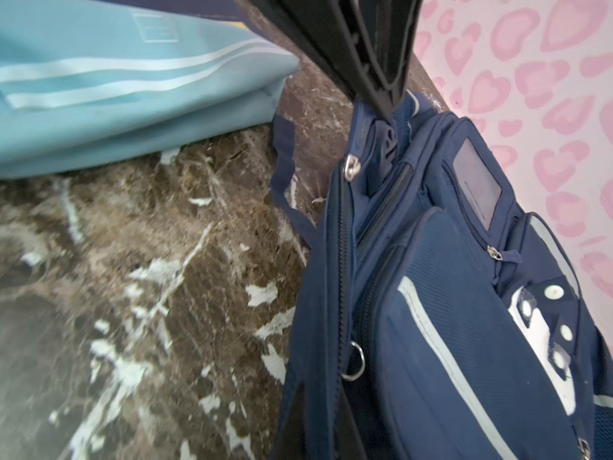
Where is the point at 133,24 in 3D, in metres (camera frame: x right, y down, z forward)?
(-0.114, -0.126, 0.174)

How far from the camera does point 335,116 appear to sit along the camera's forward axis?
32.3 cm

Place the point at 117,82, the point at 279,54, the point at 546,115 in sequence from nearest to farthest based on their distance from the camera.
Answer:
the point at 117,82
the point at 279,54
the point at 546,115

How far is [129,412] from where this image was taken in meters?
0.136

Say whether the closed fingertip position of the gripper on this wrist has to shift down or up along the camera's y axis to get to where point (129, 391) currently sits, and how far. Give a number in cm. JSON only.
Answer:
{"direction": "down", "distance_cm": 2.9}

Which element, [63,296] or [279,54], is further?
[279,54]

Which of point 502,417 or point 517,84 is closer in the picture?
point 502,417

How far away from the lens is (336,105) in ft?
1.095

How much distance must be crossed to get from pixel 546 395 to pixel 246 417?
0.211 m

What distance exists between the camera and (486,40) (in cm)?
47.6

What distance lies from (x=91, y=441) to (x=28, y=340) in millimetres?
55

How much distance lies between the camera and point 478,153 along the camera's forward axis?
0.946 ft

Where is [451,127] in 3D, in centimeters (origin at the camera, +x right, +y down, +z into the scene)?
(15.0, -9.8, 26.0)

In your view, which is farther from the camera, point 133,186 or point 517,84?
point 517,84

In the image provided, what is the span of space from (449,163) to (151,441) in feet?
0.942

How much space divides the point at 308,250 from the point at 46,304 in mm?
164

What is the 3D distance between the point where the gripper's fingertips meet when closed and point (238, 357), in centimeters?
9.1

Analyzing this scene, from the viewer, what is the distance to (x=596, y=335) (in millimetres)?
269

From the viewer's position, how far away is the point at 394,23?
100 mm

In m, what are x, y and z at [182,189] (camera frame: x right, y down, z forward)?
(-0.093, -0.028, 0.197)

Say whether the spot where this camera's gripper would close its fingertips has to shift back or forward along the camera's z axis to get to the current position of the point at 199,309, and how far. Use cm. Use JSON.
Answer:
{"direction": "forward", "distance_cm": 7.4}

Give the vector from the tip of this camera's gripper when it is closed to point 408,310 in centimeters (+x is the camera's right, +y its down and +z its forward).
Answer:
(4.6, -1.4, 3.1)

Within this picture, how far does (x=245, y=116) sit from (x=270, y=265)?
12.6cm

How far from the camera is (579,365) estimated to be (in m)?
0.227

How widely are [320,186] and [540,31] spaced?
1.602ft

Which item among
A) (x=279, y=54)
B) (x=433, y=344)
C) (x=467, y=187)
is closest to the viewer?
(x=433, y=344)

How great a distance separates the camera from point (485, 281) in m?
0.186
